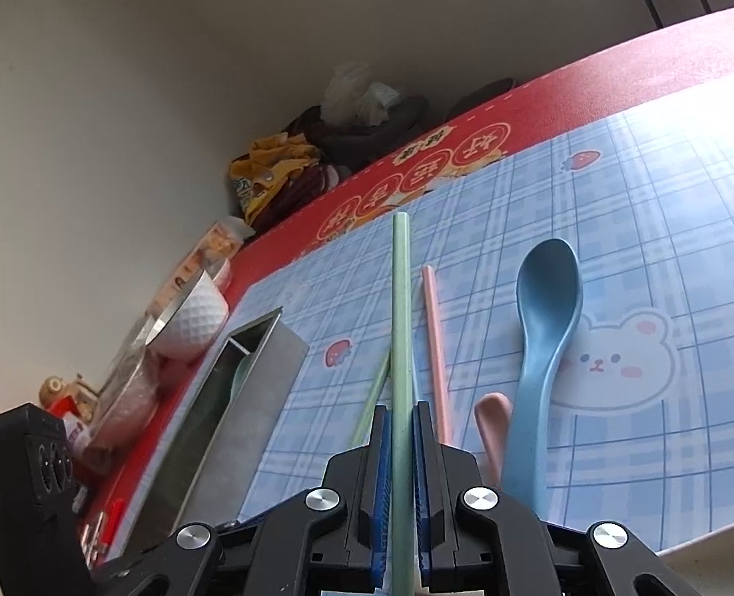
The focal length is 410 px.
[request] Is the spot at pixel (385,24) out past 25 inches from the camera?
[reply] yes
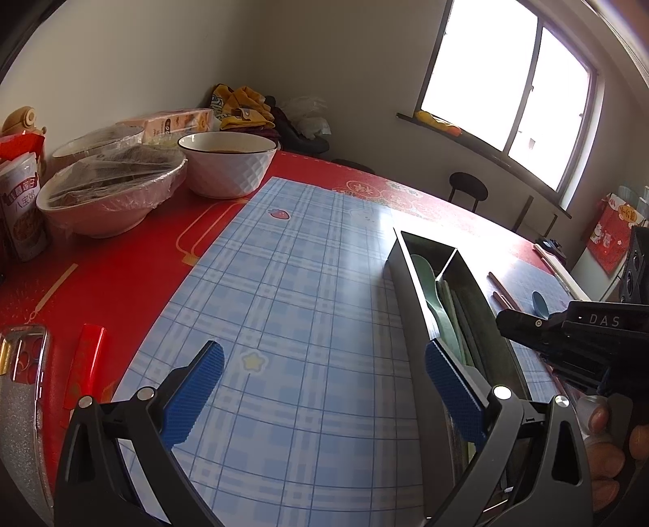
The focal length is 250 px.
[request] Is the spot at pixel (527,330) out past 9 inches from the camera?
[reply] no
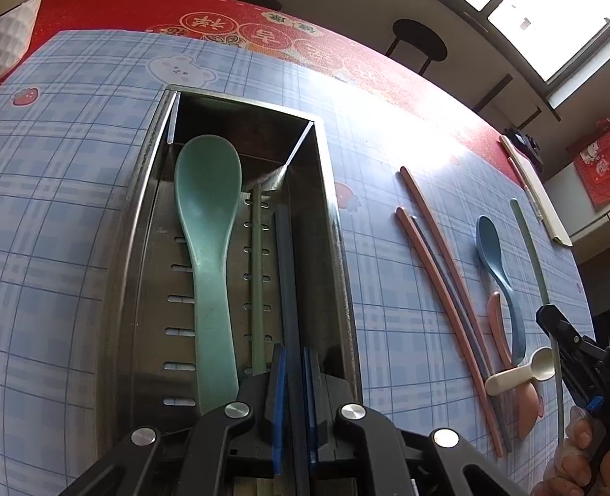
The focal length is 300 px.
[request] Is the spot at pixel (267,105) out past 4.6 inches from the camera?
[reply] yes
